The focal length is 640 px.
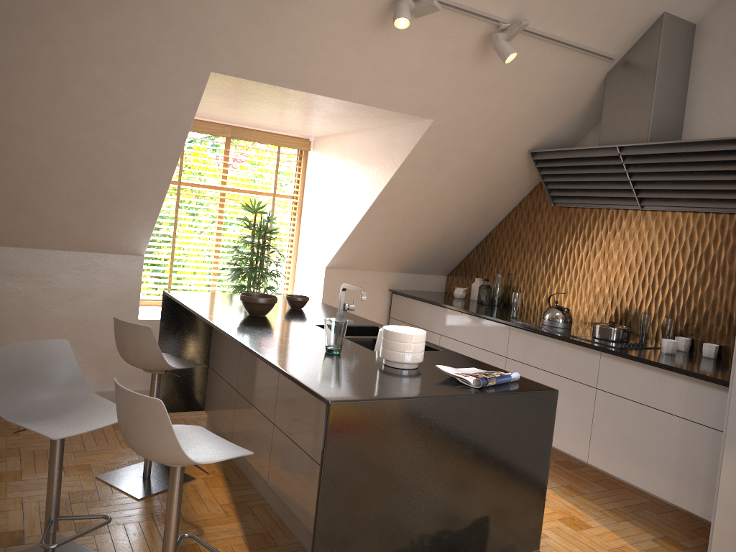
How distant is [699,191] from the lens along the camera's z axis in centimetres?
371

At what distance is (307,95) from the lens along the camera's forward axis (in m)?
3.73

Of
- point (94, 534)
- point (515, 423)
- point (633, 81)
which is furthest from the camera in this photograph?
point (633, 81)

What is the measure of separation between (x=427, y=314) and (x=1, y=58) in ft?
11.1

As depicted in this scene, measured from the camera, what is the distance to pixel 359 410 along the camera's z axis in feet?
6.68

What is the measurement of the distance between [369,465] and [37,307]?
3147mm

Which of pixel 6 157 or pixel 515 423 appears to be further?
pixel 6 157

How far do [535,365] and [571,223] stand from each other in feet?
3.89

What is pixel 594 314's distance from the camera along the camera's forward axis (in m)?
4.44

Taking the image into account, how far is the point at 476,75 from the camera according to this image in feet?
12.6

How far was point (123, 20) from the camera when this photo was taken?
118 inches

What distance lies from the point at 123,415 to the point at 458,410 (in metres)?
1.13

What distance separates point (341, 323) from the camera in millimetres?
2676

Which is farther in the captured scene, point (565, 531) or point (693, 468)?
point (565, 531)

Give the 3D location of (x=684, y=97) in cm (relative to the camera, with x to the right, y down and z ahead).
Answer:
(196, -94, 393)

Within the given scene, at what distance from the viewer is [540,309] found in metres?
4.87

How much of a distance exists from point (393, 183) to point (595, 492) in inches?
94.3

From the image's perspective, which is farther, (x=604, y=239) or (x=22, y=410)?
(x=604, y=239)

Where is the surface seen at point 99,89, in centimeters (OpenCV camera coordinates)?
(-139, -83, 330)

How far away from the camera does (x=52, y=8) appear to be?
2.88 meters

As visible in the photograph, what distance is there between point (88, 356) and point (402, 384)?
3011 mm

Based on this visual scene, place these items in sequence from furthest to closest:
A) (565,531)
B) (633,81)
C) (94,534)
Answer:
(633,81) → (565,531) → (94,534)

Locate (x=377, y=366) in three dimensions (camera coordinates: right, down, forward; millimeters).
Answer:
(39, 470, 2537)
